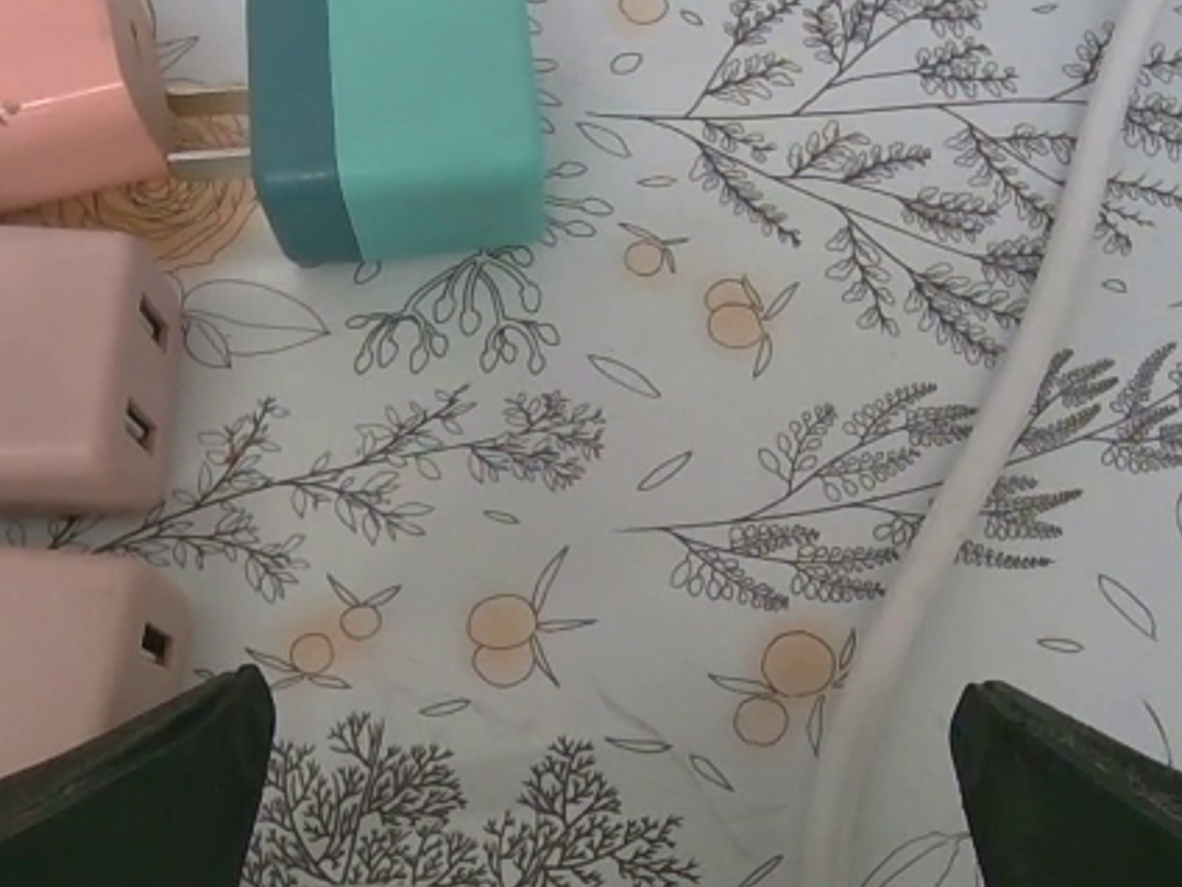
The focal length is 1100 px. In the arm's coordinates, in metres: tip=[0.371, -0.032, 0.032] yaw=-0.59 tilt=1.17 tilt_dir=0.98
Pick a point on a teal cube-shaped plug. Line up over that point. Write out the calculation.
Teal cube-shaped plug: at (397, 121)
Where the gripper would land: (610, 732)
Gap right in the picture ≈ -0.034 m
Gap up in the picture ≈ 0.089 m
Picture right, in the arm's axes = (cos(yaw), sin(yaw)) = (cos(-0.59), sin(-0.59)) = (0.831, -0.556)
Picture up, in the arm's axes = (-sin(yaw), cos(yaw)) = (0.556, 0.831)
Move = gap right * picture right + gap up * picture up = -0.034 * (0.831, -0.556) + 0.089 * (0.556, 0.831) = (0.021, 0.093) m
Goal = tip + move = (0.371, -0.032) + (0.021, 0.093) = (0.392, 0.061) m
Length of the move = sqrt(0.021^2 + 0.093^2) = 0.095 m
Lined up before the move (within 0.02 m)? 0.095 >= 0.02, so no
